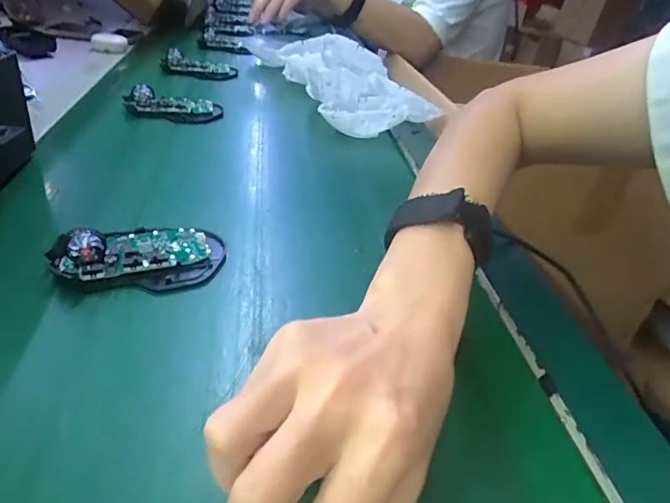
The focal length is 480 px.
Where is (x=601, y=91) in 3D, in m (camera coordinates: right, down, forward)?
(0.170, -0.102, 0.312)

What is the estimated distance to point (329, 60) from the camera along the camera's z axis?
28.91 inches

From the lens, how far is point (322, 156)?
1.887 ft

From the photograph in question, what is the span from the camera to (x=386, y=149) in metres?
0.628

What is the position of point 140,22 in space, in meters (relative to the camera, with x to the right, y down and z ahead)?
(-0.445, -0.522, 1.088)

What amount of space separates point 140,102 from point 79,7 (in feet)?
2.496

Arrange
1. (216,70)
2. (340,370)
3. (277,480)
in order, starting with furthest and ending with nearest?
(216,70)
(340,370)
(277,480)

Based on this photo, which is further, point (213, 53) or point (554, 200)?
point (213, 53)

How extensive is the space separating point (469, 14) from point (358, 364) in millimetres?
1376

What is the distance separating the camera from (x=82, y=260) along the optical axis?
0.319m

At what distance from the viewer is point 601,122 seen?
338mm

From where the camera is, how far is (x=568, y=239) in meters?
0.676

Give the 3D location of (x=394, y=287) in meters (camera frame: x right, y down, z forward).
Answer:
(0.028, 0.017, 0.234)

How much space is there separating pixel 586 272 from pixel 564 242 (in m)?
0.080

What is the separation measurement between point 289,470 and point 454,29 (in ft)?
4.407

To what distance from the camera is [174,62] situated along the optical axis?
30.84 inches

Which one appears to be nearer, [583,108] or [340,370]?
[340,370]

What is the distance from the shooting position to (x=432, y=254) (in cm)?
24.9

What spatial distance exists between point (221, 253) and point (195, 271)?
1.20 inches

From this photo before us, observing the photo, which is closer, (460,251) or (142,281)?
(460,251)

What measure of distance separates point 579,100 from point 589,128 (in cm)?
3.6

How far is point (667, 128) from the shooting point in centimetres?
25.7

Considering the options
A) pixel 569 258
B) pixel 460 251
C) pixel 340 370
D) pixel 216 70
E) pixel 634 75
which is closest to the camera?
pixel 340 370
